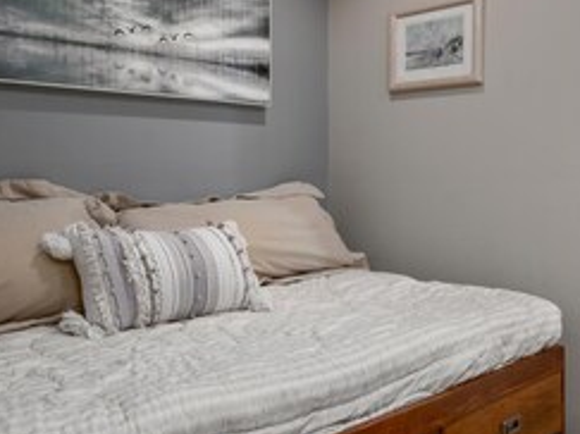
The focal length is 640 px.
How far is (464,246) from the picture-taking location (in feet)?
8.46

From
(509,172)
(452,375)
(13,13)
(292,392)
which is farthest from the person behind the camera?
(509,172)

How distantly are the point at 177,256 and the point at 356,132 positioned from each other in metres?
1.38

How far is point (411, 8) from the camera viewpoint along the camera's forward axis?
105 inches

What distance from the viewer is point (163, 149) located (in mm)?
2457

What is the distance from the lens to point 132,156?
2.37 m

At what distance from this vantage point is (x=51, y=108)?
2.16 m

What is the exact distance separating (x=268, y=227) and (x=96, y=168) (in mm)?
654

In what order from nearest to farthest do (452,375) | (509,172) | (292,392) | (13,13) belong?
1. (292,392)
2. (452,375)
3. (13,13)
4. (509,172)

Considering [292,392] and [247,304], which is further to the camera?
[247,304]

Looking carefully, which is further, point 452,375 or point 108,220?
point 108,220

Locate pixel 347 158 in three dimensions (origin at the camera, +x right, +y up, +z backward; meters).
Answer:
(0.27, 0.29, -3.01)

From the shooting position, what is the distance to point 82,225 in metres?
1.85

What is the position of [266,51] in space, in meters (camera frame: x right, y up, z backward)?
(-0.10, 0.72, -2.73)

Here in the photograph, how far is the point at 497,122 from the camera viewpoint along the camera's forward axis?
2.44m

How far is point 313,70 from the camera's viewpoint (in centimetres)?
299

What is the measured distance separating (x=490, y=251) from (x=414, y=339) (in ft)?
3.21

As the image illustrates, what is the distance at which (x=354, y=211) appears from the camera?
2989 millimetres

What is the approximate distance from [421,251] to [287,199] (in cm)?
63

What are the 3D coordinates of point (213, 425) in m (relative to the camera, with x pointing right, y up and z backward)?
(-0.14, -0.38, -1.21)

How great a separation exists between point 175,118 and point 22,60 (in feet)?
2.03

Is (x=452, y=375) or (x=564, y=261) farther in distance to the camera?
(x=564, y=261)

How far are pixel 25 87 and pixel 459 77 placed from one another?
161 cm
